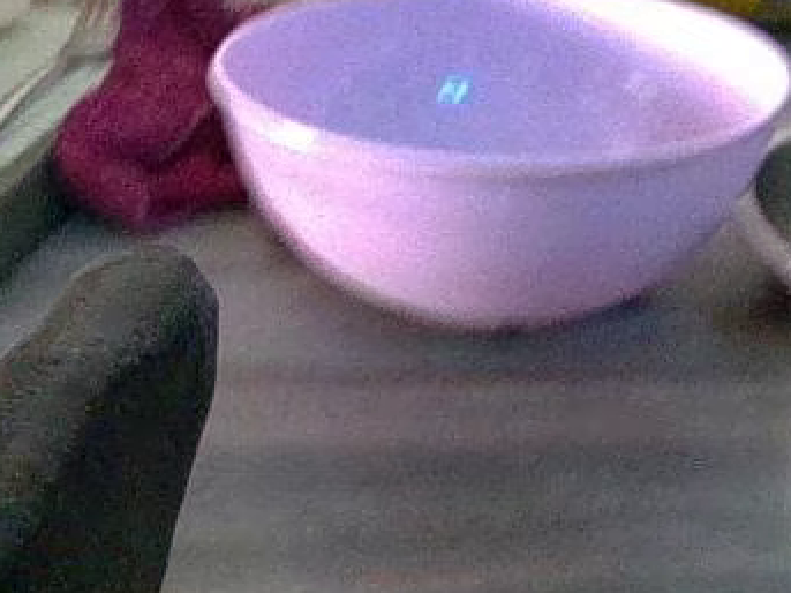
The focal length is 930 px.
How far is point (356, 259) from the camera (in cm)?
20.6
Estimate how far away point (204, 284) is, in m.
0.09
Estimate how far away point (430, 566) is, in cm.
17.0
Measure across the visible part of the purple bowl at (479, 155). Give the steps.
True size ~ 11.7 cm
Edges: (236, 155), (764, 155)
Size in the image = 764 - 236 = 528 px
